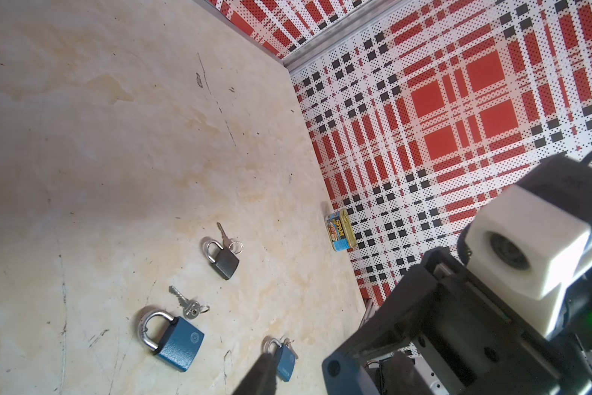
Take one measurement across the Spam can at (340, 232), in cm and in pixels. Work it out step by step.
Actual span ≈ 9.8 cm
Opposite edges: (334, 211), (345, 249)
Span in the image = √((345 − 334)² + (249 − 211)²) = 40 px
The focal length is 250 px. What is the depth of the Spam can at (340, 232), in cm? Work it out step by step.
Depth = focal length × actual span / span in the image = 250 × 9.8 / 40 = 61.2 cm
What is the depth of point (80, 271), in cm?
20.8
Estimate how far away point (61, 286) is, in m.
0.20
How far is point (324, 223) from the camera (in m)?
0.67
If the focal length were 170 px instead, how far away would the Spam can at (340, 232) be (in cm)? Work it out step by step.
Depth = focal length × actual span / span in the image = 170 × 9.8 / 40 = 41.7 cm
